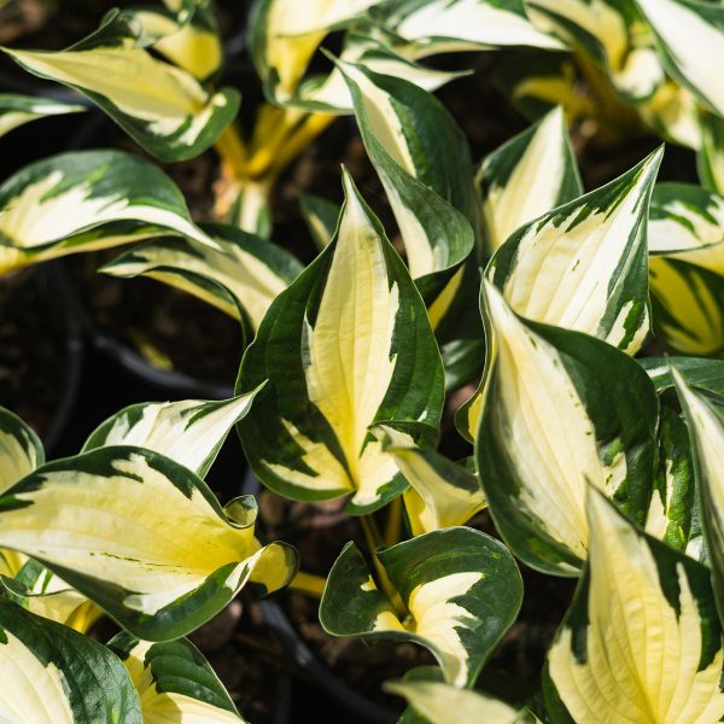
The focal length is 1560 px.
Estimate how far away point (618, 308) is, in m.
0.473
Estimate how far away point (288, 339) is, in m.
0.481
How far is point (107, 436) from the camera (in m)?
0.495
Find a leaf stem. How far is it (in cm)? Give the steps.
Position in the image: (378, 565)
Opposite edges: (363, 515), (401, 618)
Apparent size = sqrt((401 - 363)^2 + (618 - 515)^2) = 110 px
Real size ≈ 3.7 cm
Distance = focal length * real size / apparent size = 1560 * 3.7 / 110 = 52.5 cm
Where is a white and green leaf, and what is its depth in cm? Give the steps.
Position in the image: (342, 371)
Opposite edges: (313, 498), (349, 177)
Apparent size = sqrt((349 - 313)^2 + (498 - 177)^2) = 323 px
Real size ≈ 10.0 cm
Distance = focal length * real size / apparent size = 1560 * 10.0 / 323 = 48.3 cm
